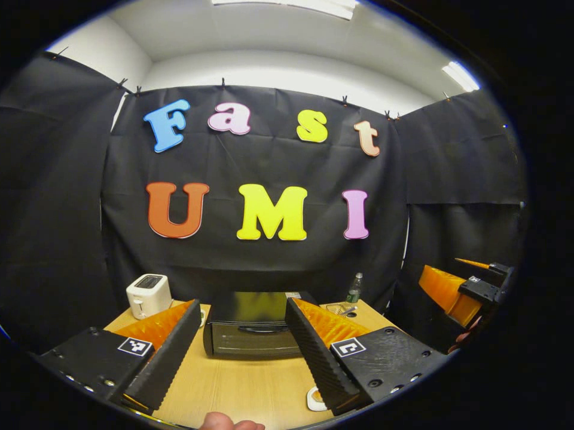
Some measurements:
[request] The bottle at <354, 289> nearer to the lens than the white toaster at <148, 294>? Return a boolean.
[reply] False
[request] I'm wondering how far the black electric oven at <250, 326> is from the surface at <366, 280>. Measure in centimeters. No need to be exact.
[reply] approx 82 cm
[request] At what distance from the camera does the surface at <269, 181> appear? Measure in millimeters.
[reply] Estimated at 890 mm.
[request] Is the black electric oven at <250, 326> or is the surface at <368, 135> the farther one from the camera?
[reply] Looks like the surface at <368, 135>.
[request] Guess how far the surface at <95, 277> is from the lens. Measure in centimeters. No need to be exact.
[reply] The surface at <95, 277> sits about 49 cm away.
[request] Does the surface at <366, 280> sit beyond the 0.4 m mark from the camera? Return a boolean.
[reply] True
